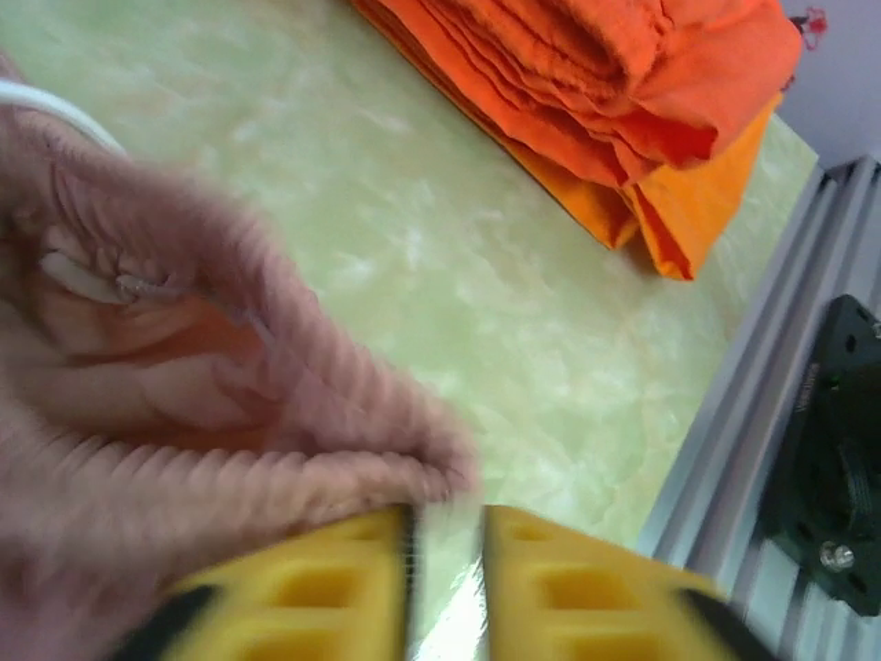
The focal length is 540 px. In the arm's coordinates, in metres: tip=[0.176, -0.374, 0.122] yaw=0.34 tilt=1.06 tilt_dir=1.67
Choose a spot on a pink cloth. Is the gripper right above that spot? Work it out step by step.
Pink cloth: at (175, 437)
Where the gripper would land: (446, 499)
Error right in the image ≈ -0.053 m
Error up in the image ≈ 0.027 m
Image right, in the arm's axes = (cos(yaw), sin(yaw)) = (cos(0.34), sin(0.34)) = (0.943, 0.333)
Image up, in the arm's axes = (-sin(yaw), cos(yaw)) = (-0.333, 0.943)
Move = error right · image right + error up · image up = -0.053 · (0.943, 0.333) + 0.027 · (-0.333, 0.943) = (-0.059, 0.008) m
New position = tip + move = (0.176, -0.374) + (-0.059, 0.008) = (0.117, -0.366) m
Distance to move = √((-0.059)² + 0.008²) = 0.060 m
Lined up (within 0.02 m)? 0.060 ≥ 0.02, so no
